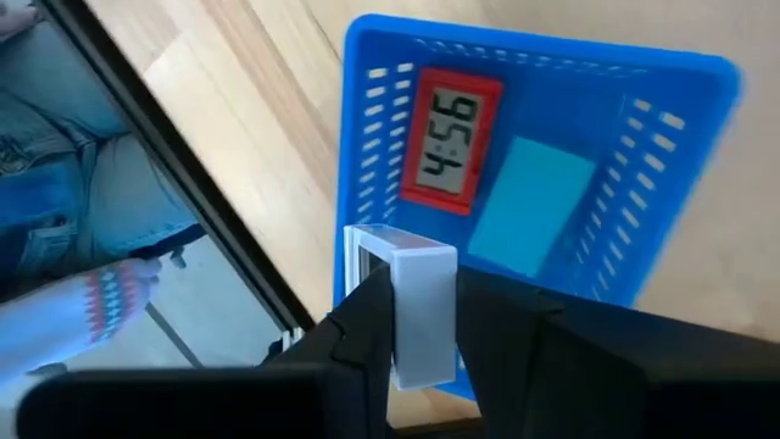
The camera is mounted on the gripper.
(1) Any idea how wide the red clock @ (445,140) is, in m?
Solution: Looks like 0.035 metres.
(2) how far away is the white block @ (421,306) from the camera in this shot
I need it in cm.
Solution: 9.2 centimetres, roughly.
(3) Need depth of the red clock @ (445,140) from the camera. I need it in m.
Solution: Looks like 0.182 metres.
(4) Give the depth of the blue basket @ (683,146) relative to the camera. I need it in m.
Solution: Maybe 0.116 metres.
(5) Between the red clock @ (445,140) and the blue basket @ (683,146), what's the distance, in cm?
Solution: That's roughly 9.1 centimetres.
